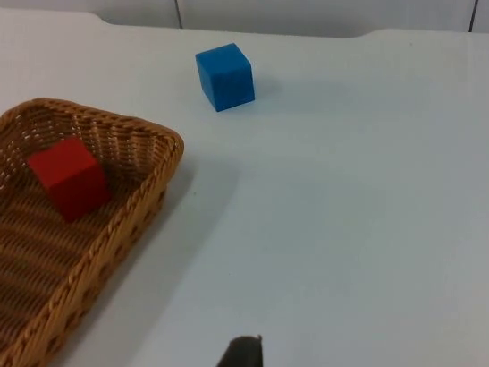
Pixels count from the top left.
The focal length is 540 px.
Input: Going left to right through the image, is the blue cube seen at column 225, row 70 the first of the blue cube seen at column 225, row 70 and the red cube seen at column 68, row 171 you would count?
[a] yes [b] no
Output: [b]
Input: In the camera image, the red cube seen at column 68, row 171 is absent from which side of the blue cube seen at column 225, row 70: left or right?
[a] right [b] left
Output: [a]
